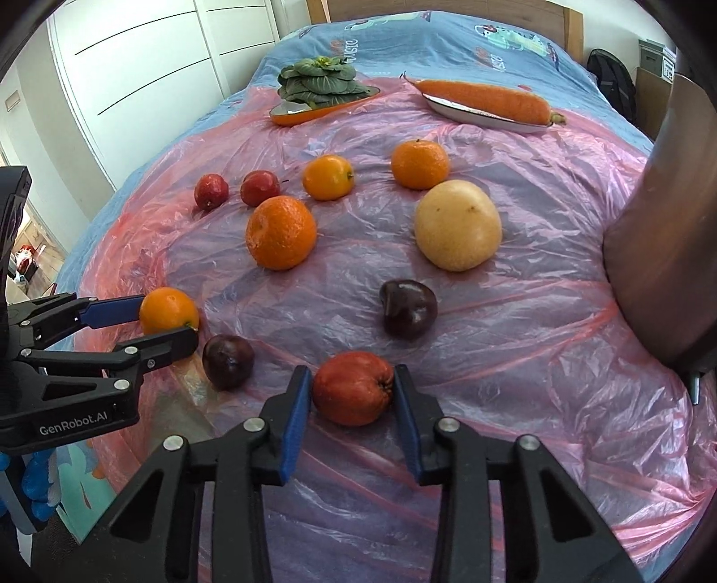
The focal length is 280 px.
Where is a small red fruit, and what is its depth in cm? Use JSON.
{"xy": [354, 393], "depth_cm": 9.9}
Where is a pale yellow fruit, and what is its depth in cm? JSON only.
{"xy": [457, 224], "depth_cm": 12.7}
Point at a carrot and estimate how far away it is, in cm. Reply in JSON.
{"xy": [484, 101], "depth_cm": 25.2}
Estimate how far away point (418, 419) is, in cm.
8.0
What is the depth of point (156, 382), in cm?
13.0
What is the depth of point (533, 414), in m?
0.091
